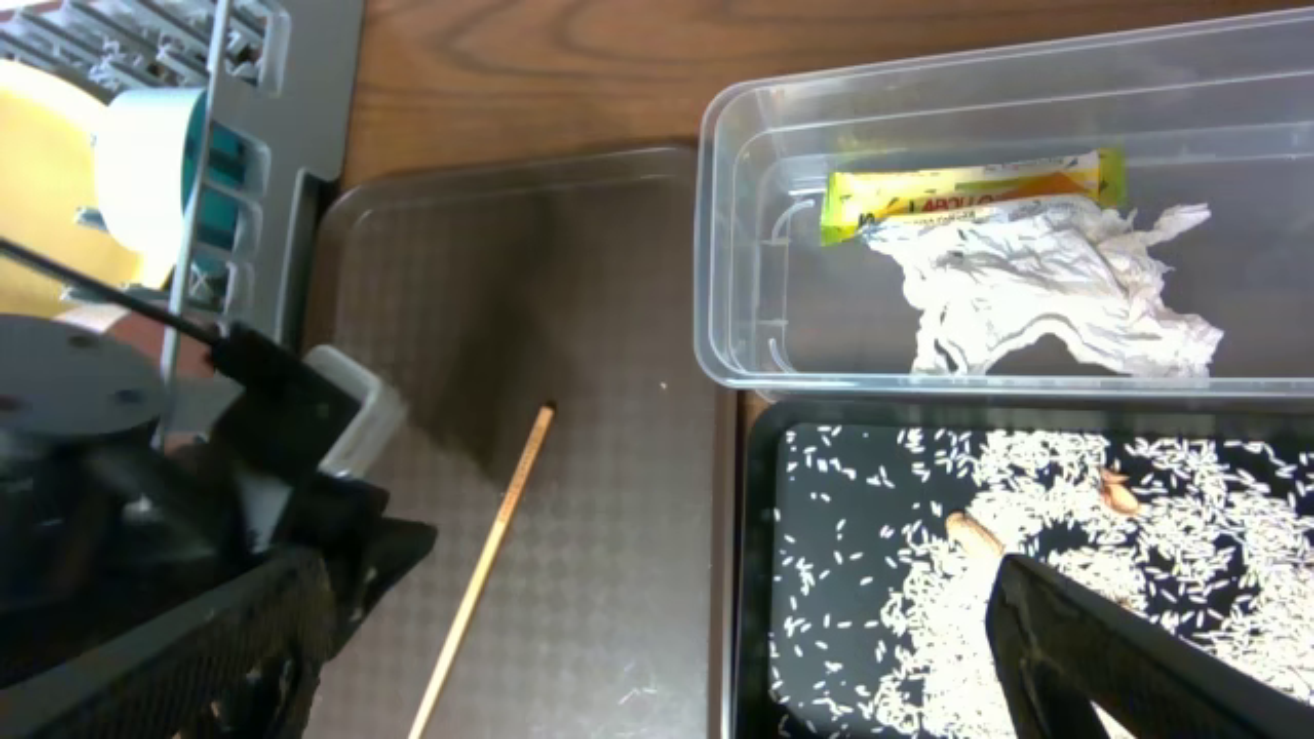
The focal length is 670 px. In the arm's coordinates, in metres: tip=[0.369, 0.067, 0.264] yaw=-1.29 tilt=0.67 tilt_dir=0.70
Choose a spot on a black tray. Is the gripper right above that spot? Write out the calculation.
Black tray: pixel (1276, 423)
Going straight down, the gripper lands at: (814, 520)
Offset right in the image: about 0.200 m
Offset up in the image: about 0.044 m
Image right, in the arm's axes = (cos(yaw), sin(yaw)) = (cos(-1.29), sin(-1.29)) = (0.277, -0.961)
Image up, in the arm's axes = (-sin(yaw), cos(yaw)) = (0.961, 0.277)
Move = offset right * image right + offset up * image up = 0.200 * (0.277, -0.961) + 0.044 * (0.961, 0.277) = (0.098, -0.180) m
New position = tip + move = (0.369, 0.067) + (0.098, -0.180) = (0.467, -0.113) m
Length of the move = sqrt(0.098^2 + (-0.180)^2) = 0.205 m
Lined up (within 0.02 m)? 0.205 >= 0.02, so no
